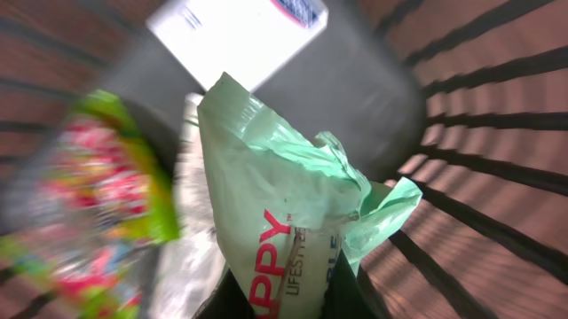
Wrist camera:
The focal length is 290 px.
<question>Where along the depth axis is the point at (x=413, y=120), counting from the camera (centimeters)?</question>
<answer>26.5</answer>
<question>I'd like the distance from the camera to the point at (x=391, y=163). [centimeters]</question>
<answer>26.9</answer>
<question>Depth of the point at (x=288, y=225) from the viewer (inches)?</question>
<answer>2.8</answer>
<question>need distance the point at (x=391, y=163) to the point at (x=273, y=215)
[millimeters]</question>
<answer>221</answer>
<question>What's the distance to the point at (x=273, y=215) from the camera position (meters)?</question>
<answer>0.073</answer>
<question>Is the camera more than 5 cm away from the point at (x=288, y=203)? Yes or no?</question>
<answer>yes</answer>
